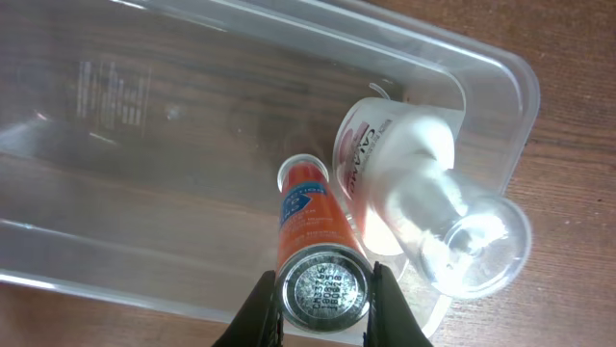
The spot at pixel (98, 241) is at a depth of 22.9cm.
Between the spot at pixel (576, 320) and the spot at pixel (26, 90), the greater distance from the camera belongs to the spot at pixel (576, 320).
Judging by eye, the spot at pixel (574, 120) is 21.9cm from the camera.
The distance from the camera to the spot at pixel (186, 200) comes out to 22.3cm.
